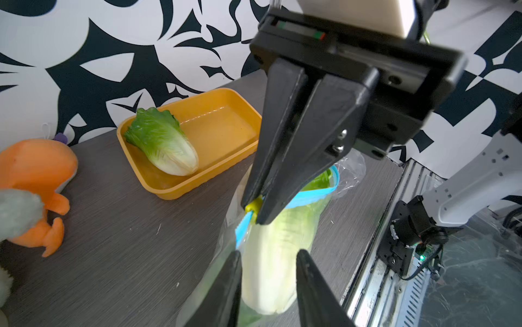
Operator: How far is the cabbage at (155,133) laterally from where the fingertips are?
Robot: Roughly 253 millimetres to the left.
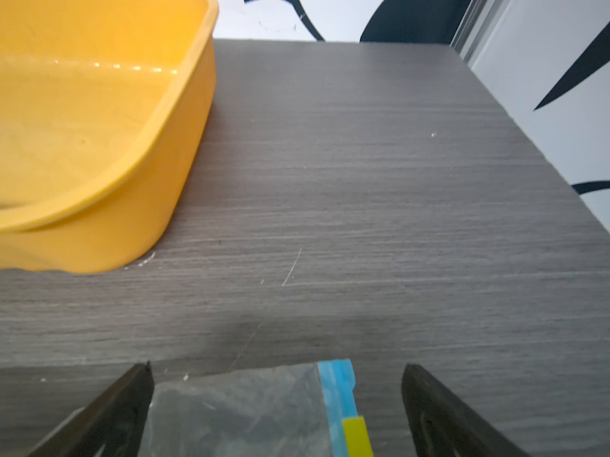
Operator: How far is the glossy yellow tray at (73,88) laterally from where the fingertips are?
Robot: Roughly 195 millimetres to the left.
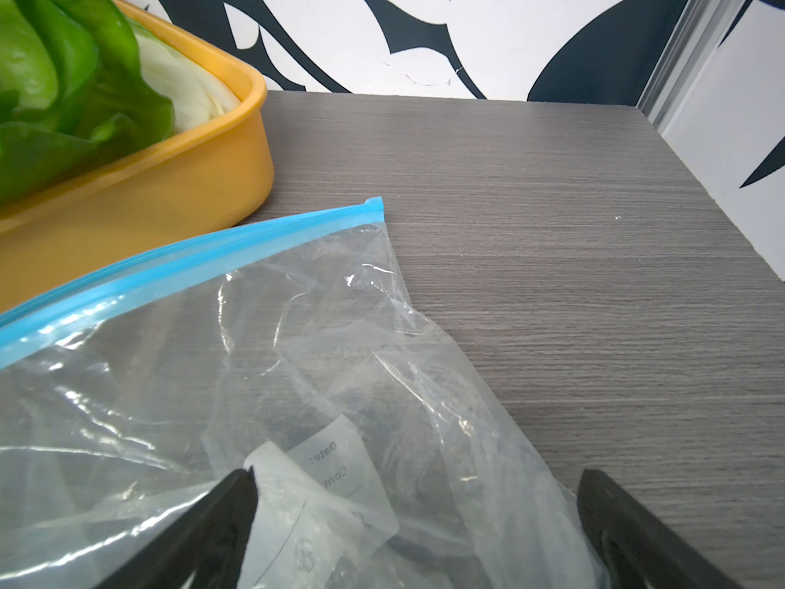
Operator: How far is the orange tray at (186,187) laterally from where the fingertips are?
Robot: Roughly 139 millimetres to the left.
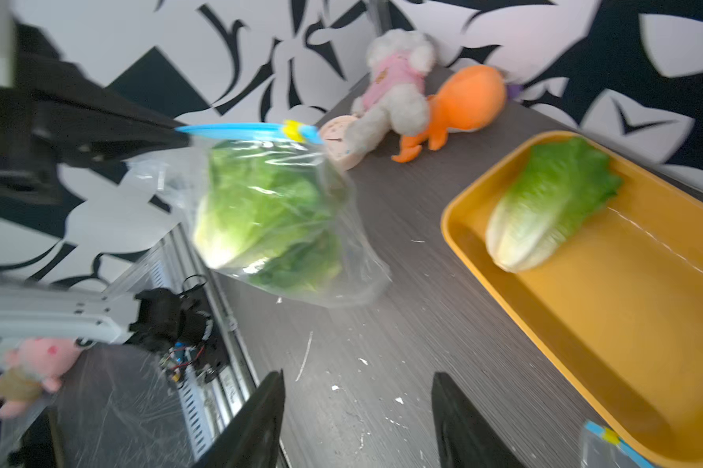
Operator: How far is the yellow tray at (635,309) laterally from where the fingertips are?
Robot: Roughly 344 millimetres to the right.
